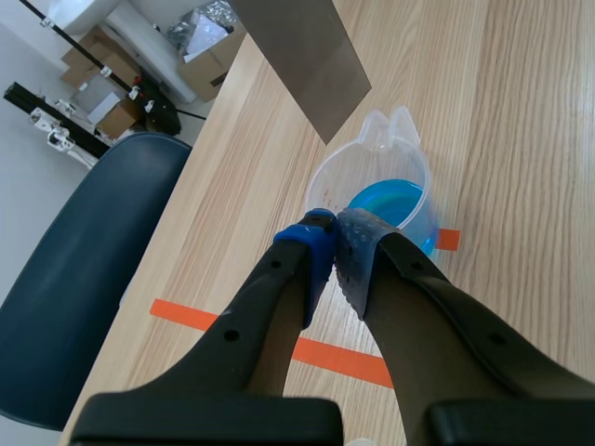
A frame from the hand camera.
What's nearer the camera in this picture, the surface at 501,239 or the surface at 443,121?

the surface at 501,239

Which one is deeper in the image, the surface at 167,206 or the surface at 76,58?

the surface at 76,58

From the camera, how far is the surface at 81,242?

about 52.9 cm

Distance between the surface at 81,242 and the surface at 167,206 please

about 13.7 cm

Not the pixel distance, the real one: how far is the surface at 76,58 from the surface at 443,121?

about 245.2 cm

